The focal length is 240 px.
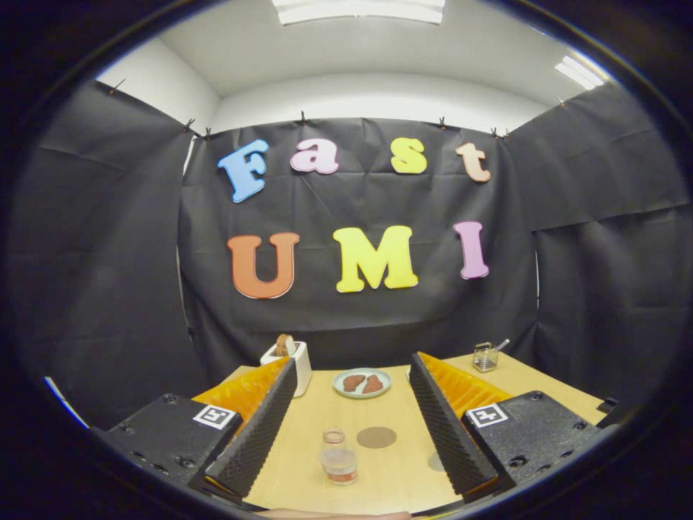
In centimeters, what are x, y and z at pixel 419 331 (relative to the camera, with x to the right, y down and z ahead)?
(30.2, 34.3, 91.2)

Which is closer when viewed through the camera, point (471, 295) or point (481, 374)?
point (481, 374)

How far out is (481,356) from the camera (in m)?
0.684

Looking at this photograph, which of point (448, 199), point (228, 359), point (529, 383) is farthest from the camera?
point (448, 199)

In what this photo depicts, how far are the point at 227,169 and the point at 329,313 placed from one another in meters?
0.921

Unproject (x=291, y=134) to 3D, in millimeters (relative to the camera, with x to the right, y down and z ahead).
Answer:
(-281, -738, 1030)

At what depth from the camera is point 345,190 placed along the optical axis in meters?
1.000

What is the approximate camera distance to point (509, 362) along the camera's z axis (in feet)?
2.174

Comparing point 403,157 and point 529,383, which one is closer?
point 529,383

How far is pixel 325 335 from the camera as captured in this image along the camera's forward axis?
2.929 ft

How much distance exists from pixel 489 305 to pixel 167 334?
1426 mm

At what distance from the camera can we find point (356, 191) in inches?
39.44

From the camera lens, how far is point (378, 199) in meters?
1.000

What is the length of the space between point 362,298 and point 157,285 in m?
0.850

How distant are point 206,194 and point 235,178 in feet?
0.551

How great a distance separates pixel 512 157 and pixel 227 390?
162.0 cm

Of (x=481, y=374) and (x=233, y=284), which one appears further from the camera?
(x=233, y=284)

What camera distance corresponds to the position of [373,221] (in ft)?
3.238

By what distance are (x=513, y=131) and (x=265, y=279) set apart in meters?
1.678

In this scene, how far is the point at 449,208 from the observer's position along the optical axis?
100.0 centimetres

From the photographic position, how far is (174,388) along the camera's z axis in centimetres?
63.1

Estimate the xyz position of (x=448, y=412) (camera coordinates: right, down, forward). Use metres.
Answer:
(0.042, 0.073, 0.072)

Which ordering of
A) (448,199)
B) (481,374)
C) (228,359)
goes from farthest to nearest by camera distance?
(448,199), (228,359), (481,374)
